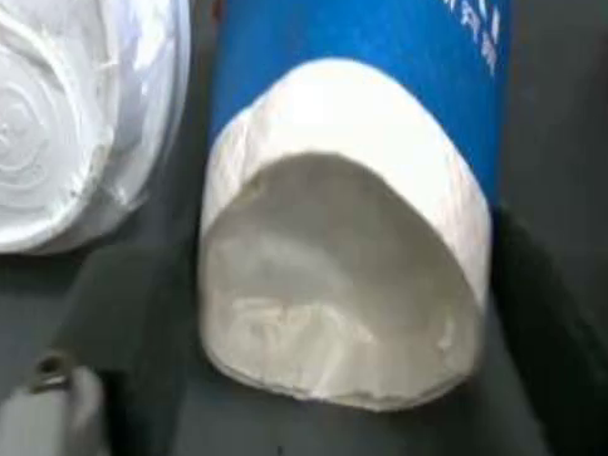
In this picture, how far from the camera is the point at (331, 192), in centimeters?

10.4 cm

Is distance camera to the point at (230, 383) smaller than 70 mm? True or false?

False

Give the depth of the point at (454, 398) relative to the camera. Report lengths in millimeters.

131 mm

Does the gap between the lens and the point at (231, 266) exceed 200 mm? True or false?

False

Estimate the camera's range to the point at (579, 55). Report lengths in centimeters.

23.3 cm

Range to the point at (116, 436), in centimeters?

8.6 cm

